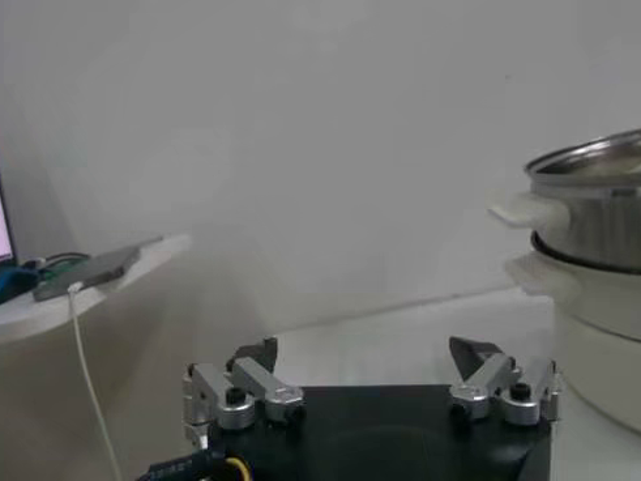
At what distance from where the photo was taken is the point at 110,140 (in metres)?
0.742

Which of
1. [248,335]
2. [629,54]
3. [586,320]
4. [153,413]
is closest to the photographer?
[586,320]

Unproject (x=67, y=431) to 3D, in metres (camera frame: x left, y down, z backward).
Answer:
(0.524, 0.396, -0.905)

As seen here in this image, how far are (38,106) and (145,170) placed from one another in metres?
0.212

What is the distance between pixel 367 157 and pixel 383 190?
0.188ft

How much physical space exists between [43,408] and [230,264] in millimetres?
531

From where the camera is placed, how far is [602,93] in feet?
1.972

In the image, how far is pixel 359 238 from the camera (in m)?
0.710

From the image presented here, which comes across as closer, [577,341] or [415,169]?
[577,341]

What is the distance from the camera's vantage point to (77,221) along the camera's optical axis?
786 mm

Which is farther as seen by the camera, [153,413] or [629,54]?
[153,413]

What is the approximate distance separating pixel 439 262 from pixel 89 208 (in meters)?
0.616

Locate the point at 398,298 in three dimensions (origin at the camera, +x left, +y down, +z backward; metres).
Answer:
(-0.133, 0.098, -0.721)

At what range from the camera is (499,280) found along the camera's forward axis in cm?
68.7

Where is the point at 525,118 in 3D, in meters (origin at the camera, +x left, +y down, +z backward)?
(-0.308, -0.183, -0.627)

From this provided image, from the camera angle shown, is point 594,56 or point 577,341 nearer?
point 577,341

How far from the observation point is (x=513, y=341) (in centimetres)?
52.1

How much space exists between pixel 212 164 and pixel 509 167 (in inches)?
18.80

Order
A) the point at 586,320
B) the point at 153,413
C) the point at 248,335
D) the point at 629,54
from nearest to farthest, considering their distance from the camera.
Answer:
the point at 586,320
the point at 629,54
the point at 248,335
the point at 153,413

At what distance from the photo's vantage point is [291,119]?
68.5cm

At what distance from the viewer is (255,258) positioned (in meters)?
0.747

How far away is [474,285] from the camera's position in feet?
2.282

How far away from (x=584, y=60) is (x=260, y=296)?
624 millimetres
